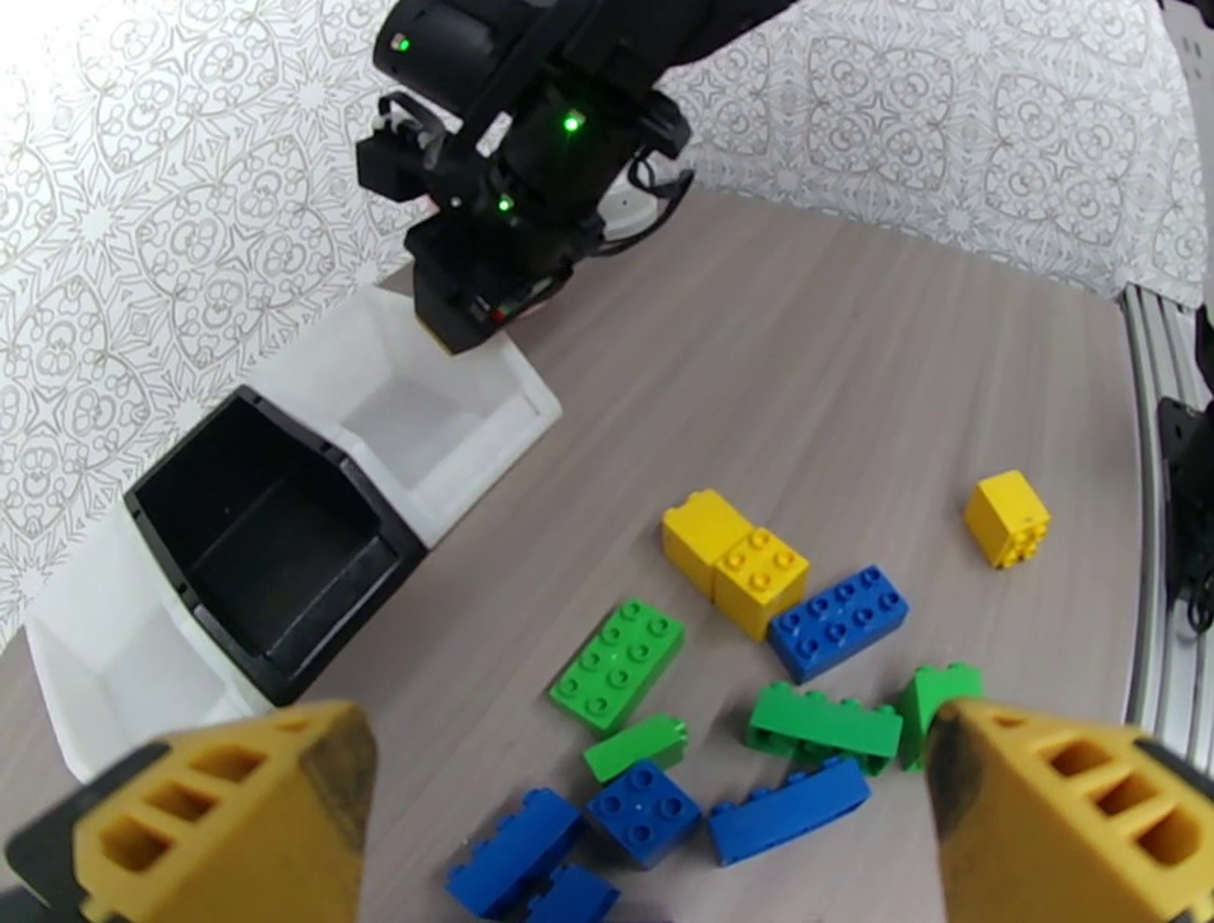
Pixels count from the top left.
If someone pokes the right side of the blue brick near (836, 623) from the camera's perspective, does it slide farther or closer with respect to the green brick near (621, 661)? Answer in JSON.
Answer: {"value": "closer"}
Cutting the photo along a vertical line between the yellow brick near (1005, 510) and the green brick near (621, 661), which half, left or right, would the yellow brick near (1005, 510) end up in? Answer in JSON.
Answer: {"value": "right"}
